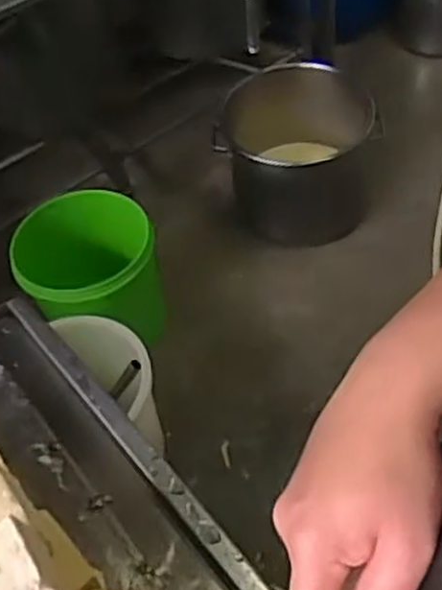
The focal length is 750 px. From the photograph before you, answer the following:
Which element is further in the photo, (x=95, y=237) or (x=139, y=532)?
(x=95, y=237)

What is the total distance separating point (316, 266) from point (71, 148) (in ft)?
2.410

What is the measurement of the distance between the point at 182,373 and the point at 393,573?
4.294 ft

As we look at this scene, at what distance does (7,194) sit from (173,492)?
1478 millimetres

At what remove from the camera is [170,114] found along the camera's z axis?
2.019 metres

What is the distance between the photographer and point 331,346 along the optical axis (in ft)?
5.618

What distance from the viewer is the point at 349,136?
208.3 centimetres

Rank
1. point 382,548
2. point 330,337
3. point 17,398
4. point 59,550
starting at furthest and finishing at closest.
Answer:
point 330,337
point 17,398
point 59,550
point 382,548

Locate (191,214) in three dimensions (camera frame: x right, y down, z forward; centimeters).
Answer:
(-8.0, -22.6, 207.7)

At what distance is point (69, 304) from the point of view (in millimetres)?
1543

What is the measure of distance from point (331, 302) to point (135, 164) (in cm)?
64.5

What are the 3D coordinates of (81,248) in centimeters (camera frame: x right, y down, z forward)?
(-30.2, -10.4, 166.9)

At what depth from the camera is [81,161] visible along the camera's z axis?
205.7cm

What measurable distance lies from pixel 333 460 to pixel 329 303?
4.587 ft

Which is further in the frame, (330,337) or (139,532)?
(330,337)

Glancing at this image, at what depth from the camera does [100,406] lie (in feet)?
2.524

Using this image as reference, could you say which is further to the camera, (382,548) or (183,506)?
(183,506)

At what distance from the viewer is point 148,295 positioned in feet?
5.680

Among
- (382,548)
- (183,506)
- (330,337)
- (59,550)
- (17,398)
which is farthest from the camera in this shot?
(330,337)

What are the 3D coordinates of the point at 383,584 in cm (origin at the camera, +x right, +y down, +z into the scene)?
(8.0, 14.0, 37.1)

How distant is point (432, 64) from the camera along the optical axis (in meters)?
2.189

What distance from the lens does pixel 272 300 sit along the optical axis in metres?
1.770

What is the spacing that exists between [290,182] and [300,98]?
38.2 centimetres
